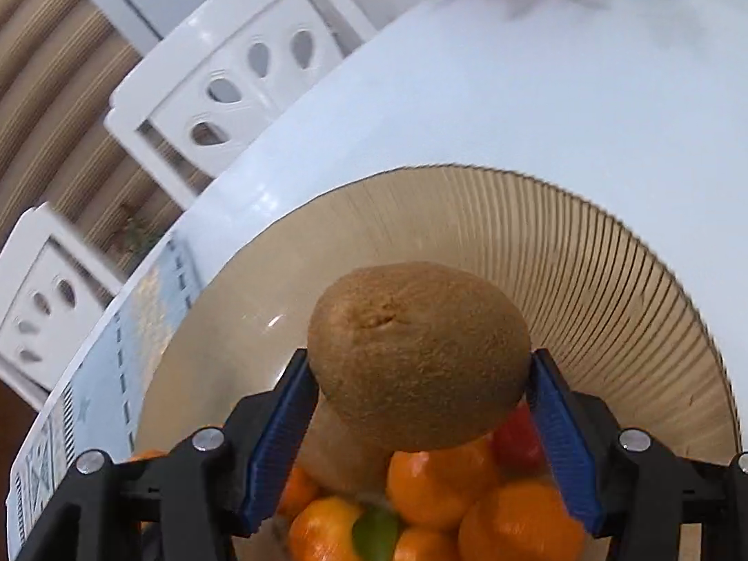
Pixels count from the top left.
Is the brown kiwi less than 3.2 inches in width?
Yes.
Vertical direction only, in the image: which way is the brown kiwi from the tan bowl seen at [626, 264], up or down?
Down.
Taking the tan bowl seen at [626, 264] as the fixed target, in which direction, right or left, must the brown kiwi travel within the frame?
Right.
